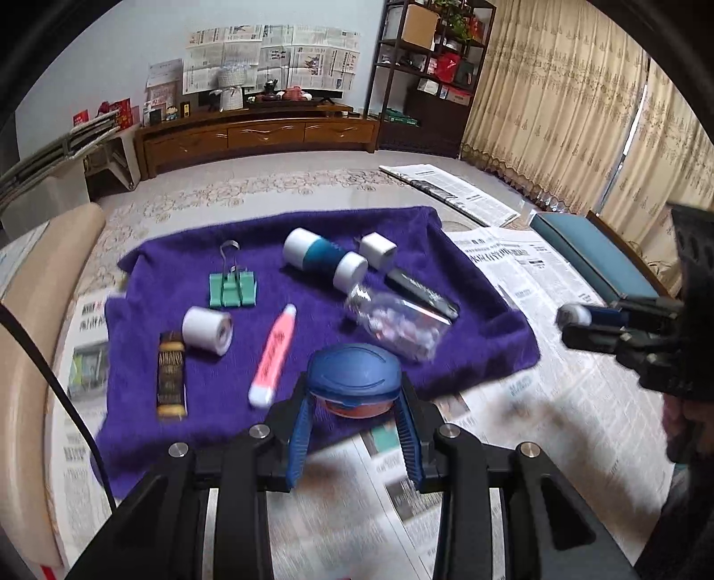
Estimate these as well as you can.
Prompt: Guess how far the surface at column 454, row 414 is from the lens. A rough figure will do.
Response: Looks like 19 centimeters.

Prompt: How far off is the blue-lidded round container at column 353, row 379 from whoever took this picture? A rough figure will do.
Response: I'd say 9 centimeters.

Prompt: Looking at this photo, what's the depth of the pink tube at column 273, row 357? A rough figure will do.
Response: Depth: 18 centimeters.

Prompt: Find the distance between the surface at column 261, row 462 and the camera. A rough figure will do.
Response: 7 centimeters from the camera.

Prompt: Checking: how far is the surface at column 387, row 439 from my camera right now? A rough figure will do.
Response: Estimated at 17 centimeters.

